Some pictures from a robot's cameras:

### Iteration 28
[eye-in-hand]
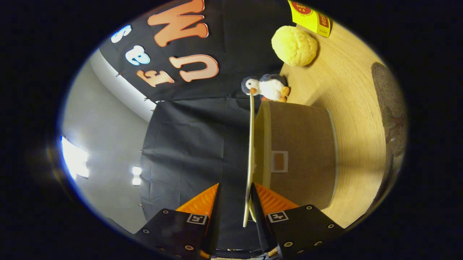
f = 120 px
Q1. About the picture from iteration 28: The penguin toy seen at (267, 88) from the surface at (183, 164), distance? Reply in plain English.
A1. The distance separating the penguin toy seen at (267, 88) and the surface at (183, 164) is roughly 87.6 cm.


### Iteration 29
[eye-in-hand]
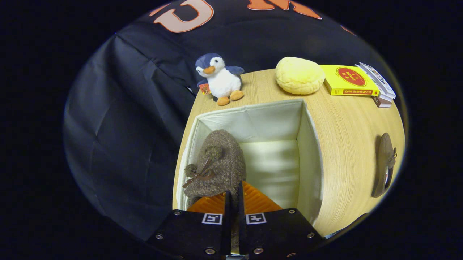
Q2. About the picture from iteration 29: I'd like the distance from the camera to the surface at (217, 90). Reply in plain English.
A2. The distance from the camera to the surface at (217, 90) comes out to 38.4 cm.

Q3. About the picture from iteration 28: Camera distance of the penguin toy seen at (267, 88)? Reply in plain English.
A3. The range from the camera to the penguin toy seen at (267, 88) is 45.0 cm.

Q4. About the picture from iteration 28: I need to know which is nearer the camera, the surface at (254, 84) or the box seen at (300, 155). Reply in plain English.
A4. Between the surface at (254, 84) and the box seen at (300, 155), the one that comes first in depth is the box seen at (300, 155).

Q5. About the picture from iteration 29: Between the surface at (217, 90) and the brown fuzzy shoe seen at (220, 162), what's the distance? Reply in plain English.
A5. Between the surface at (217, 90) and the brown fuzzy shoe seen at (220, 162), the distance is 32.9 cm.

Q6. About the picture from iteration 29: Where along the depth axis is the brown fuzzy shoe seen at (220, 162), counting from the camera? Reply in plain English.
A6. From the lens, the brown fuzzy shoe seen at (220, 162) is about 13.7 cm away.

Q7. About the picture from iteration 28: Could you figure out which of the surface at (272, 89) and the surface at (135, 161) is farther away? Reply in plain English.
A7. Seen from the camera, of the surface at (272, 89) and the surface at (135, 161) the further one is the surface at (135, 161).

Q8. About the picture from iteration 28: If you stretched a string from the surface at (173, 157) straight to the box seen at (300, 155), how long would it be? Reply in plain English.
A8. Going straight from the surface at (173, 157) to the box seen at (300, 155) covers 99.5 cm.

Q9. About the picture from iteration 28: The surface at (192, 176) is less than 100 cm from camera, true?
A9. Yes

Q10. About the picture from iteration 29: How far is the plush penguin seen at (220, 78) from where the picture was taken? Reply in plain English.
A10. From where the picture was taken, the plush penguin seen at (220, 78) is about 34.9 cm away.

